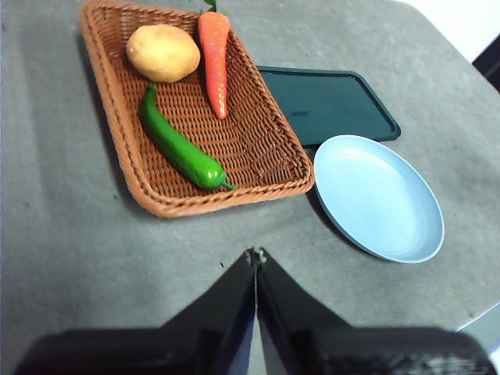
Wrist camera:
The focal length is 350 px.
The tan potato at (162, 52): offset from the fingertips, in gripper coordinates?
Left by 0.105 m; up by 0.073 m; forward by 0.322 m

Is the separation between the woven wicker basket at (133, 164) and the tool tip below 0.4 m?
Yes

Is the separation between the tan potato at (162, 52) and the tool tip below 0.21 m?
No

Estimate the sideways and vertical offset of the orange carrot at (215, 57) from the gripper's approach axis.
Left by 0.052 m; up by 0.068 m

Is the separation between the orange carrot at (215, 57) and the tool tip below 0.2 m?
No

